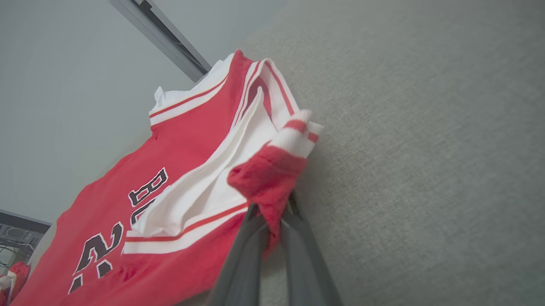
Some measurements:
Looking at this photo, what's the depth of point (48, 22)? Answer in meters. 0.442 m or so.
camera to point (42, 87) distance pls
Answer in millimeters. Approximately 521 mm.
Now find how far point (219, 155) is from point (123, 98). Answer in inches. approx 24.3 in
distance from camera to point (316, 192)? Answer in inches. I'd say 4.9 in.
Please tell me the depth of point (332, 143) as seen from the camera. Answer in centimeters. The camera is 13.2 cm from point (332, 143).
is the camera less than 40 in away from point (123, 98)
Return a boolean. True
